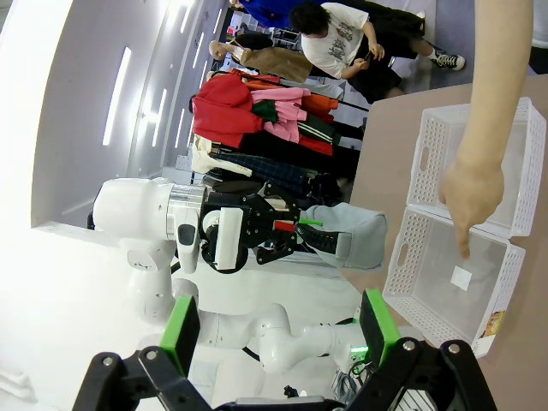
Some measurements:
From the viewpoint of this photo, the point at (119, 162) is 3.4 m away.
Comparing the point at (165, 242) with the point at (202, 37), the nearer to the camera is the point at (165, 242).
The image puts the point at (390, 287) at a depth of 0.6 m.
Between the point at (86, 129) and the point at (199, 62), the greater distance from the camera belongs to the point at (199, 62).
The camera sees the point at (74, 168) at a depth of 2.2 m.
